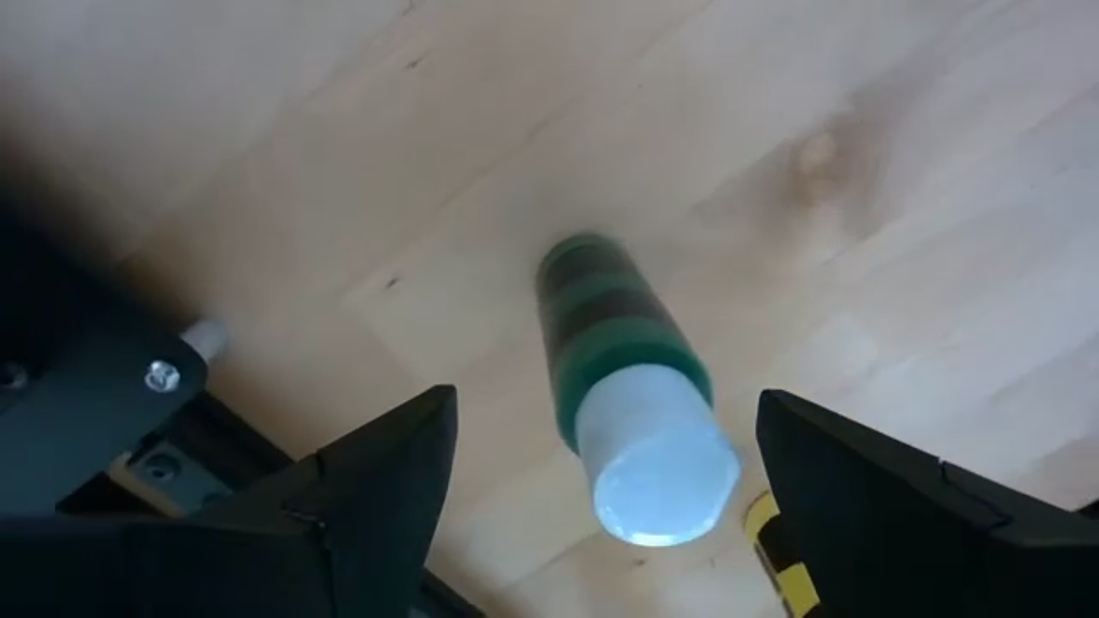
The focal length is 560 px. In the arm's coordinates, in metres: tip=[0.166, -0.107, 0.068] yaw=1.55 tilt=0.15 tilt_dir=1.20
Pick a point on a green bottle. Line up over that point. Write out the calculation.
Green bottle: pixel (627, 395)
Going straight down, the gripper lands at: (606, 411)
Offset right in the image ≈ 0.003 m
Offset up in the image ≈ 0.006 m
Image right, in the arm's axes = (cos(yaw), sin(yaw)) = (cos(1.55), sin(1.55)) = (0.021, 1.000)
Image up, in the arm's axes = (-sin(yaw), cos(yaw)) = (-1.000, 0.021)
Move = offset right · image right + offset up · image up = 0.003 · (0.021, 1.000) + 0.006 · (-1.000, 0.021) = (-0.006, 0.003) m
Goal = tip + move = (0.166, -0.107) + (-0.006, 0.003) = (0.160, -0.104) m
Distance to move = √((-0.006)² + 0.003²) = 0.007 m
Lined up already (within 0.02 m)? 0.007 < 0.02, so yes
